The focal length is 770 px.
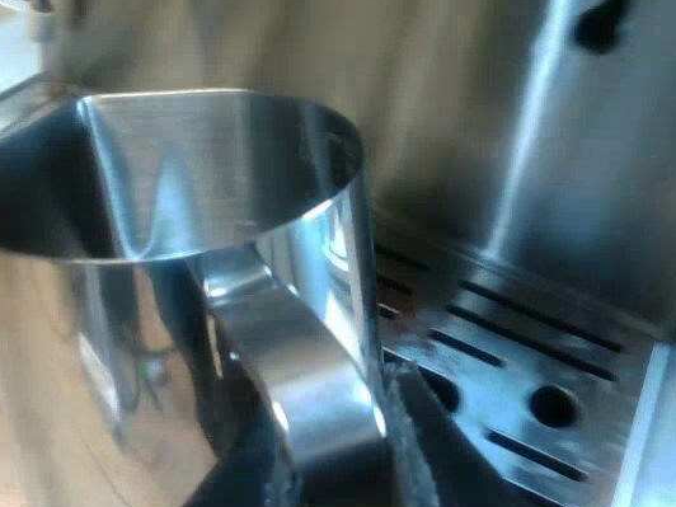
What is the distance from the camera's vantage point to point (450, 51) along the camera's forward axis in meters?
0.283

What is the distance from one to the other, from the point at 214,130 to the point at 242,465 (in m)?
0.106

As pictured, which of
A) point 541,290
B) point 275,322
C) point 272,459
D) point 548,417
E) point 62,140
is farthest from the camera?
point 541,290

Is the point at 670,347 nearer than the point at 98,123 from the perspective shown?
No

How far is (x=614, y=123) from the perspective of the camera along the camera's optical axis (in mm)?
270

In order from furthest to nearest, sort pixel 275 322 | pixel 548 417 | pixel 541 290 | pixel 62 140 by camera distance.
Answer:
pixel 541 290
pixel 548 417
pixel 62 140
pixel 275 322

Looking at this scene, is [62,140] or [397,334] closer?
[62,140]

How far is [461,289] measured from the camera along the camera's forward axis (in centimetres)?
30.6

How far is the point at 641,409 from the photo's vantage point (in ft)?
0.902

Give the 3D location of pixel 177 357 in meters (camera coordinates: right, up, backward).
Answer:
(-0.025, -0.017, -0.122)

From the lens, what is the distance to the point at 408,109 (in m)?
0.303

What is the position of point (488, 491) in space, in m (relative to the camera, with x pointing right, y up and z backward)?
(0.015, -0.023, -0.076)

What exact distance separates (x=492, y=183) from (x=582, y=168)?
0.115 feet

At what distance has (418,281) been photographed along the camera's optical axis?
307 millimetres

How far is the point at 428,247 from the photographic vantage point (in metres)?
0.322

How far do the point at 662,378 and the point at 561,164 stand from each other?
0.087 metres

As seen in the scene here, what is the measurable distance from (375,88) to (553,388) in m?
0.131

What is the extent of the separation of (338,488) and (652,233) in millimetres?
224

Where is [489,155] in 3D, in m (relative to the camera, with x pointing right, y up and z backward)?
(0.058, 0.037, -0.298)

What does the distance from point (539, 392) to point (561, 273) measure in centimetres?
5.7

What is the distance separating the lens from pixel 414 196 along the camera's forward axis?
323mm

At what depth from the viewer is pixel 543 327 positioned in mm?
297

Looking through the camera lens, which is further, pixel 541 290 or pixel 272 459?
pixel 541 290
